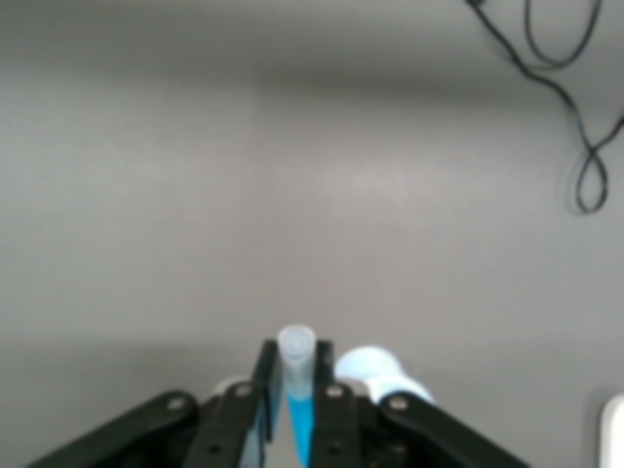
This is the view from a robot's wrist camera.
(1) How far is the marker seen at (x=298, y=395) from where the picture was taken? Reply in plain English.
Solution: The image puts the marker seen at (x=298, y=395) at a depth of 15.5 cm.
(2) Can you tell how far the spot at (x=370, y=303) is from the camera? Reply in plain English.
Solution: Looking through the camera, the spot at (x=370, y=303) is about 42.7 cm away.
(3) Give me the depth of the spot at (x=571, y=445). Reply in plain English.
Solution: Judging by eye, the spot at (x=571, y=445) is 44.4 cm from the camera.
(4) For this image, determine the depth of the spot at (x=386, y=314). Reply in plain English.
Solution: The range from the camera to the spot at (x=386, y=314) is 42.8 cm.
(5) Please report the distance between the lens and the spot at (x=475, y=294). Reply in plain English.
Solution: From the viewpoint of this photo, the spot at (x=475, y=294) is 43.7 cm away.
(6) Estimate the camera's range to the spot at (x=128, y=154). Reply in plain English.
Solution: Judging by eye, the spot at (x=128, y=154) is 40.8 cm from the camera.
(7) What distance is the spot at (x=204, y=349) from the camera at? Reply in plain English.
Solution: The spot at (x=204, y=349) is at a depth of 41.1 cm.
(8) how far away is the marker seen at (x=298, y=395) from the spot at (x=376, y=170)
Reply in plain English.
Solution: The Euclidean distance from the spot at (x=376, y=170) to the marker seen at (x=298, y=395) measures 31.9 cm.
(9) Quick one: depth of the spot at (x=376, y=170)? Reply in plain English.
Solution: In this image, the depth of the spot at (x=376, y=170) is roughly 43.1 cm.
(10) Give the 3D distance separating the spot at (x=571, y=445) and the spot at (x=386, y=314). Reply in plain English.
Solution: The actual distance between the spot at (x=571, y=445) and the spot at (x=386, y=314) is close to 27.5 cm.
